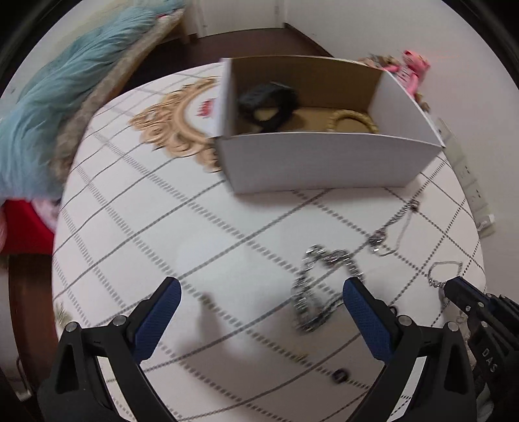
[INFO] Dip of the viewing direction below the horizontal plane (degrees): 67
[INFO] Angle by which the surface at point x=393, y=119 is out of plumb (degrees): 2
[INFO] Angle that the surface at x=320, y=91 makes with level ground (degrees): 86
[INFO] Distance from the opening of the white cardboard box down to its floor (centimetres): 6.8
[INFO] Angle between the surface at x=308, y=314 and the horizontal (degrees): 2
